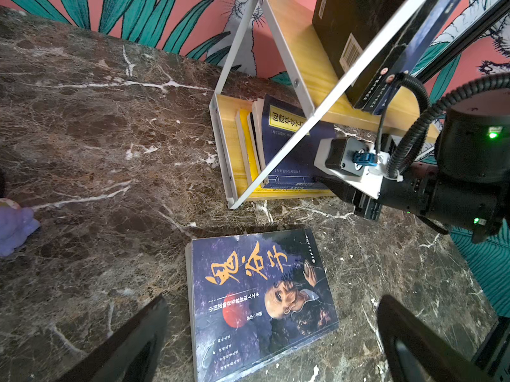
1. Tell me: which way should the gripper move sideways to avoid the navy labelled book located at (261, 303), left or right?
Right.
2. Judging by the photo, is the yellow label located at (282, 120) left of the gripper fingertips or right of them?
Right.
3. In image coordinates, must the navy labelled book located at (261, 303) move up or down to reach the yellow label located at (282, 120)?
Up.
